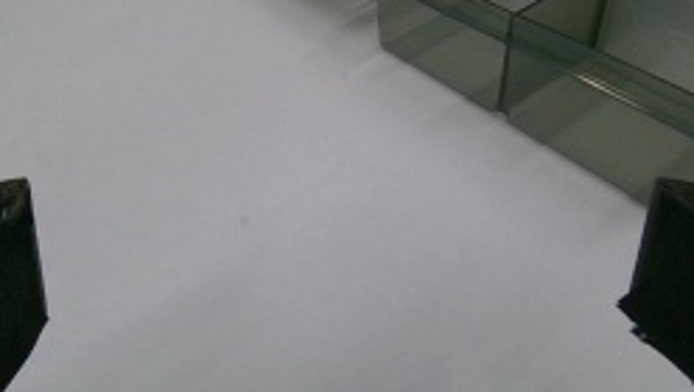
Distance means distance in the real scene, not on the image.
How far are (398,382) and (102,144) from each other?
5.56 inches

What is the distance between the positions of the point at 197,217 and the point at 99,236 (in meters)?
0.032

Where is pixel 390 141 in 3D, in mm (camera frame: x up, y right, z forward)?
(19, 14, 211)

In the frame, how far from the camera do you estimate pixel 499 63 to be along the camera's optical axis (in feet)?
0.654

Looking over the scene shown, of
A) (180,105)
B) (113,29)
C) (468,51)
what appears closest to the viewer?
(468,51)

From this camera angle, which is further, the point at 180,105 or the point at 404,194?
the point at 180,105

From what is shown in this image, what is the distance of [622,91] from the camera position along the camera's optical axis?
16.5 centimetres

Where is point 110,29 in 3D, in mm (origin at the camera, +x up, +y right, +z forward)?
(78, -111, 276)

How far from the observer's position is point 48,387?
0.505 feet

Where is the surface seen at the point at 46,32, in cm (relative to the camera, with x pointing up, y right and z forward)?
(7.9, -14.5, 28.0)

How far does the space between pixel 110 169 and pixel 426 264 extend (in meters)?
0.116

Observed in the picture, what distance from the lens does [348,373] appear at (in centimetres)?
15.3

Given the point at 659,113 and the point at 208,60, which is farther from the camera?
the point at 208,60

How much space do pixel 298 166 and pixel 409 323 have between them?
0.070m

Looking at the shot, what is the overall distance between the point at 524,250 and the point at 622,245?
0.088ft

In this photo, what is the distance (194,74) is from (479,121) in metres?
0.116

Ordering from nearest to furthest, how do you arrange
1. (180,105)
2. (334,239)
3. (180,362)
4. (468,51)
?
1. (180,362)
2. (334,239)
3. (468,51)
4. (180,105)

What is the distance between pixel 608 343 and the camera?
155mm

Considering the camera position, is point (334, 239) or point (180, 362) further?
point (334, 239)

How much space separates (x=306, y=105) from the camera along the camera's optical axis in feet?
0.746

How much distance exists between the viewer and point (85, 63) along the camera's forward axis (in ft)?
0.847

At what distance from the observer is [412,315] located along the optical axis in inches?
6.46

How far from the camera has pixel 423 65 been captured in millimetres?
232
